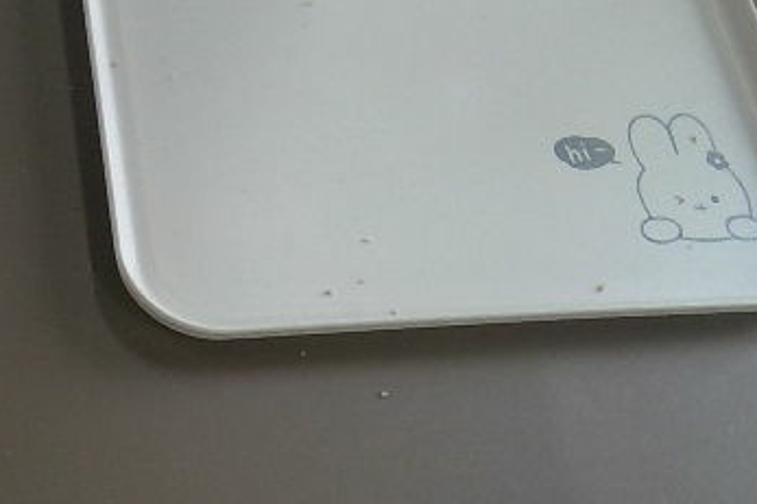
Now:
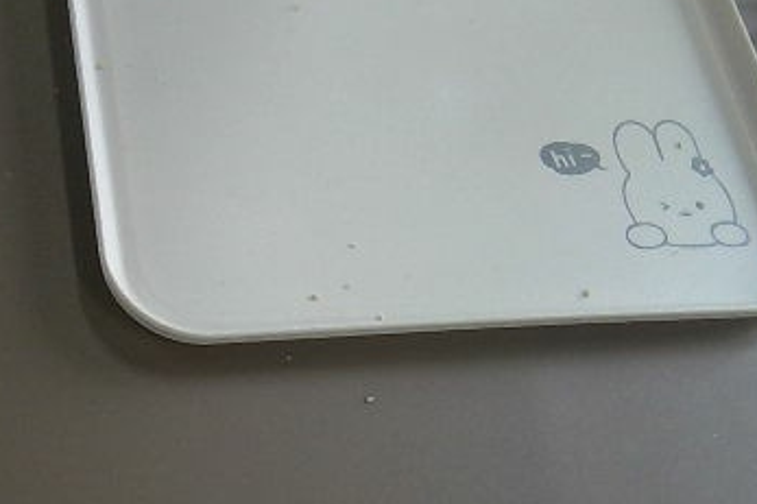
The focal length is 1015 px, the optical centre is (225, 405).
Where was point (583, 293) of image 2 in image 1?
[597, 288]
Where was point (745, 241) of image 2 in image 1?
out of view
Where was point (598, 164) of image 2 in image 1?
[613, 158]
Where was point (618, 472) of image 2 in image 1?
[633, 466]
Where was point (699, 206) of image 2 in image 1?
[714, 199]
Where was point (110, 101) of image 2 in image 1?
[124, 98]
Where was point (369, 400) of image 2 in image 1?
[384, 395]
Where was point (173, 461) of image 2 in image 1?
[189, 456]
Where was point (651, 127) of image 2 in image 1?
[665, 121]
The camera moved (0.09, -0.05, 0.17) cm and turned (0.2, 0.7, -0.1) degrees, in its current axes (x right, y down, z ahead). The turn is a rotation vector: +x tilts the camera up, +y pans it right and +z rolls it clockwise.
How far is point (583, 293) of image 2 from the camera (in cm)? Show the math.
In image 1: (597, 288)
Lens distortion: small
Without the rotation = (597, 288) rotated by (-0.2, -0.7, 0.1) degrees = (583, 293)
Disparity in x = 583 − 583 = 0 px, too small to triangulate
Depth by eye ≈ 39.6 cm
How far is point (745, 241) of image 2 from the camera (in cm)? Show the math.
In image 1: out of view, so can't triangulate
Depth by eye ≈ 42.6 cm
